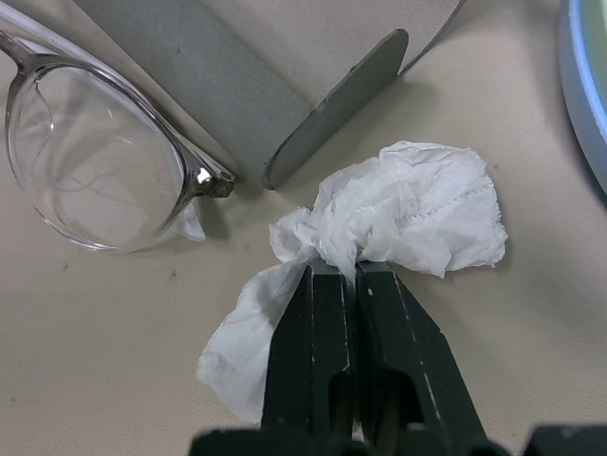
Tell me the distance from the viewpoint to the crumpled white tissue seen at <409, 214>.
9.2 centimeters
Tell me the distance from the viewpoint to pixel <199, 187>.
10.5 centimeters
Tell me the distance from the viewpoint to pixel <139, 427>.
9.7 centimeters
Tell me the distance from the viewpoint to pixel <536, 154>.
10.9 centimeters
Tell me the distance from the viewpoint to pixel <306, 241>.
9.0 centimeters
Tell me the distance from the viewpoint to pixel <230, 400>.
8.3 centimeters
